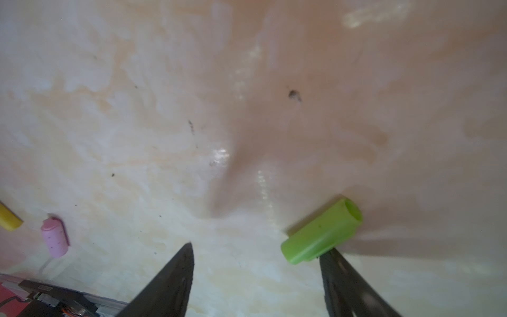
how far is the lime cap at pixel (321,232) off the gripper line vertically in the hand cam
Give it in millimetres.
Up by 21mm
Is the lime cap at pixel (321,232) positioned to the left or right of the gripper in this frame?
Right
Could you estimate how far the lime cap at pixel (321,232) is from the camera in millimetres?
80mm
